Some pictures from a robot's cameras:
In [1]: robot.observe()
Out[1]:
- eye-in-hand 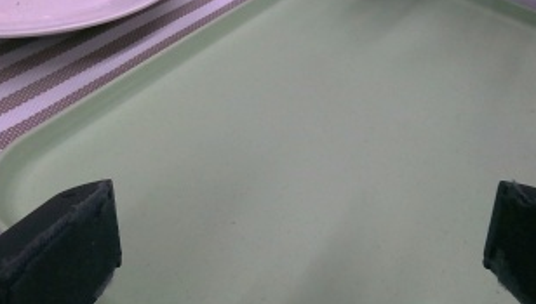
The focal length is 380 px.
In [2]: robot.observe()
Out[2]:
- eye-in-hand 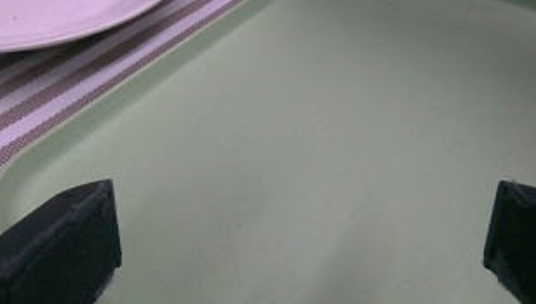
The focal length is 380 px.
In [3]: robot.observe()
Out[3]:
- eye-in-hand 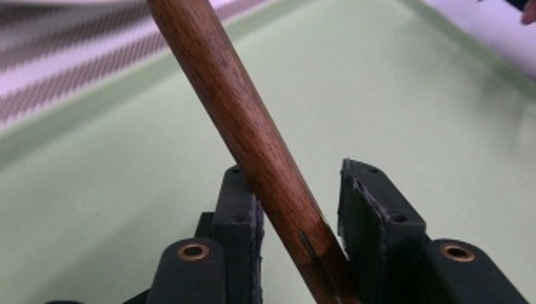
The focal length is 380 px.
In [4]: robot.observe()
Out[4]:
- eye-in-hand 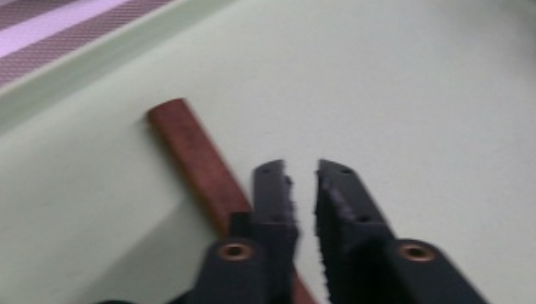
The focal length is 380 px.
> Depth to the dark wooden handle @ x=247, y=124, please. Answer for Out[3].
8.0 cm
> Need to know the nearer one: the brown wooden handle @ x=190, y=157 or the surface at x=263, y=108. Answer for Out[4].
The brown wooden handle @ x=190, y=157
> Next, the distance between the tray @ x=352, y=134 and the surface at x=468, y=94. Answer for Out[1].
10.0 cm
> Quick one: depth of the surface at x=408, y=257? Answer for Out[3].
7.3 cm
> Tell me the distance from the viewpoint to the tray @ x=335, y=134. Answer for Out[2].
21.2 cm
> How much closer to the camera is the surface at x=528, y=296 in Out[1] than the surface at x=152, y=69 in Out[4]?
7.7 cm
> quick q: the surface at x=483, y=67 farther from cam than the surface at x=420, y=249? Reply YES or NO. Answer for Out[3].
YES
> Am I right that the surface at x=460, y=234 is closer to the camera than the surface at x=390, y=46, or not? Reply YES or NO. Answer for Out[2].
YES
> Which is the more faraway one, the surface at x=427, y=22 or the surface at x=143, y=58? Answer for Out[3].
The surface at x=427, y=22
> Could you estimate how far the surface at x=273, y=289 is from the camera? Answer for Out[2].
15.2 cm
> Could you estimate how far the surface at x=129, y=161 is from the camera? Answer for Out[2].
19.0 cm
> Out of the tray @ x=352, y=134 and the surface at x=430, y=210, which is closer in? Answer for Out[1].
The surface at x=430, y=210
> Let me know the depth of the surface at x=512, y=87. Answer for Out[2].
25.2 cm
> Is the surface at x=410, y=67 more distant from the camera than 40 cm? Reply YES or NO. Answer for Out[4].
NO
